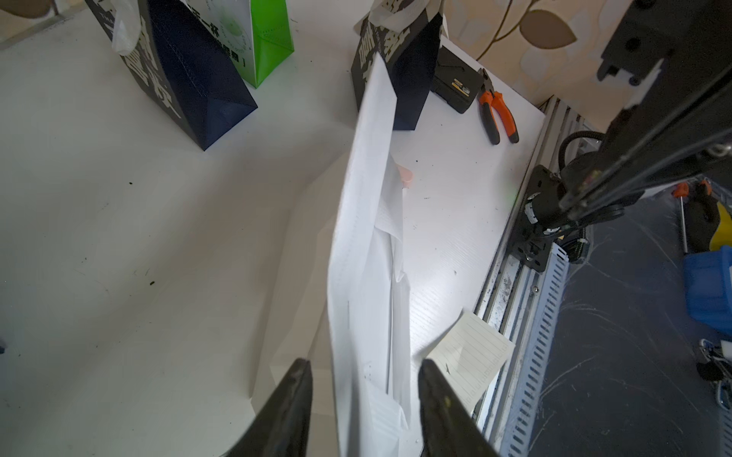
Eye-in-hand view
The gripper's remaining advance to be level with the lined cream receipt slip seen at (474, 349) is 18.4 cm.
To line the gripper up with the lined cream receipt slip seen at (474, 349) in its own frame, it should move 15.3 cm right and 21.6 cm down.
